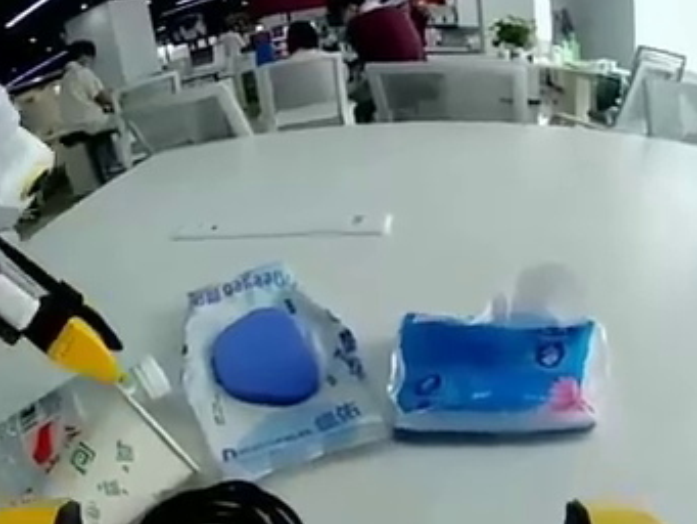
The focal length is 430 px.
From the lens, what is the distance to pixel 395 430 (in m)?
0.266

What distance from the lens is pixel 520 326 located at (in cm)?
26.6

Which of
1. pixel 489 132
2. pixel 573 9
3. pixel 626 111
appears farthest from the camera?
pixel 573 9

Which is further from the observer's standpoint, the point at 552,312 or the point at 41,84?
the point at 41,84

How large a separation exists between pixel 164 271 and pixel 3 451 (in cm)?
31.6

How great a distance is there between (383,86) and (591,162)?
65.5 centimetres

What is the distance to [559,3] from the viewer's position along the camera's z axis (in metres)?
3.992

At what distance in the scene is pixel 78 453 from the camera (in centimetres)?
19.2

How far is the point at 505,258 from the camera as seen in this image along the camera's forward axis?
440mm

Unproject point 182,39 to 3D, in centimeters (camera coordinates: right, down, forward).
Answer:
(-162.7, -235.3, 381.4)

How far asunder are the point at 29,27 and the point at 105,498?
21.555ft

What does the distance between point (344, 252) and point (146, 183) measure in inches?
26.13

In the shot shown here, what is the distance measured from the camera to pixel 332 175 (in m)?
0.742

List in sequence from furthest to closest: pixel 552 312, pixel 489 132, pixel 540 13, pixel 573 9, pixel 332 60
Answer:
pixel 540 13 > pixel 573 9 > pixel 332 60 > pixel 489 132 > pixel 552 312

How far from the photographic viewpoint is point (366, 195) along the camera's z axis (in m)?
0.635

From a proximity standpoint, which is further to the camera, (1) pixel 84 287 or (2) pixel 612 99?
(2) pixel 612 99

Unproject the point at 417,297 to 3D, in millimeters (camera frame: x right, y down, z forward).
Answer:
(64, 32, 394)

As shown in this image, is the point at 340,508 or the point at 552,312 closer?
the point at 340,508

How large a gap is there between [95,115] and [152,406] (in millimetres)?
3912

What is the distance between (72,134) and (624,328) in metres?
4.316

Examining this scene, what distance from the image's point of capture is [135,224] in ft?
2.242

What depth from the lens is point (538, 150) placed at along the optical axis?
2.576 ft

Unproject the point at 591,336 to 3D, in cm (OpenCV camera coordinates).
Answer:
(16.3, 4.4, 25.3)
